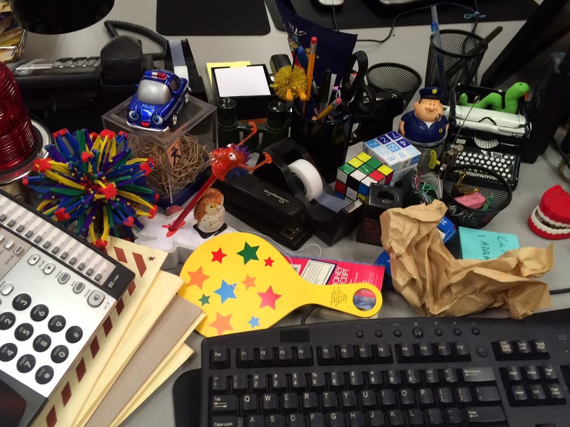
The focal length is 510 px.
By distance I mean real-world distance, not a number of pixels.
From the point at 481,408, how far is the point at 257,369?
21 centimetres

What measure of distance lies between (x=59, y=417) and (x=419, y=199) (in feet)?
1.52

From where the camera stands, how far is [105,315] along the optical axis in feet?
1.57

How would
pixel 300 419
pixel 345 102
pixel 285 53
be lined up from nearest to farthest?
pixel 300 419, pixel 345 102, pixel 285 53

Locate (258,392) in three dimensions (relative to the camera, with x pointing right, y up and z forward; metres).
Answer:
(-0.02, -0.16, 0.47)

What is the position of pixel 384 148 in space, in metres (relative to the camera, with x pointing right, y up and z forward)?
(0.13, 0.08, 0.65)

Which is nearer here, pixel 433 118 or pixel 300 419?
pixel 300 419

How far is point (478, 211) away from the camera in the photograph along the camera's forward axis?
2.09ft

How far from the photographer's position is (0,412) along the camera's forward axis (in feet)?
1.29

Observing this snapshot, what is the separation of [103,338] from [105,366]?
28mm

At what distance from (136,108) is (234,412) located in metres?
0.34

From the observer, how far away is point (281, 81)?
0.63m

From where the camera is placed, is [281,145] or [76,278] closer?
[76,278]

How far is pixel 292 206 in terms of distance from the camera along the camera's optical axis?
59 cm

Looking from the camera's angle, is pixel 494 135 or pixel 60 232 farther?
pixel 494 135

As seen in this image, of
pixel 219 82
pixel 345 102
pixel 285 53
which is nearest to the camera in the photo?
pixel 345 102

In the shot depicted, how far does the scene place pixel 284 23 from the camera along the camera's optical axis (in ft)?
2.15

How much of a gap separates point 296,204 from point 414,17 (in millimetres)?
636

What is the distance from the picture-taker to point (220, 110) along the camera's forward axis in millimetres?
661

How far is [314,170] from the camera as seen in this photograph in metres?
0.62

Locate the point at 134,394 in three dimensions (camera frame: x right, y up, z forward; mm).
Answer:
(-139, -167, 476)

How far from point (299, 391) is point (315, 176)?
256mm

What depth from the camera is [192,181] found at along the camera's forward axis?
64 centimetres
